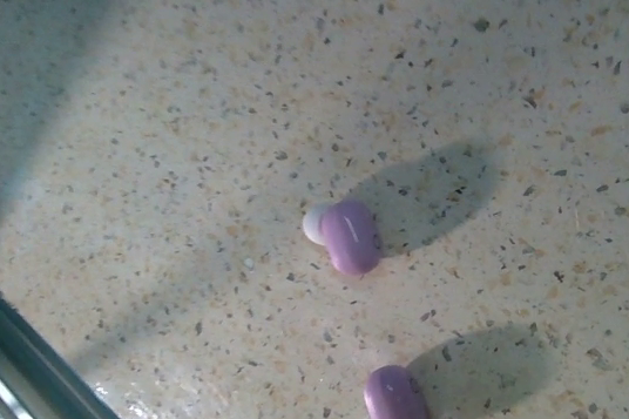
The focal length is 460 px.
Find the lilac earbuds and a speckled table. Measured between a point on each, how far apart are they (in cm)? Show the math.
Lilac earbuds: at (347, 235), depth ~ 12.6 cm
Speckled table: at (596, 132), depth ~ 10.6 cm
Difference in the image plane ~ 6.3 cm
Depth difference = 12.6 - 10.6 = 2.0 cm
Straight-line distance = sqrt(difference in the image plane**2 + depth difference**2) = sqrt(6.3**2 + 2.0**2) = 6.6 cm
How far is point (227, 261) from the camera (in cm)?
16.5
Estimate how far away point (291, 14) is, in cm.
14.6
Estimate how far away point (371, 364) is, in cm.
13.9
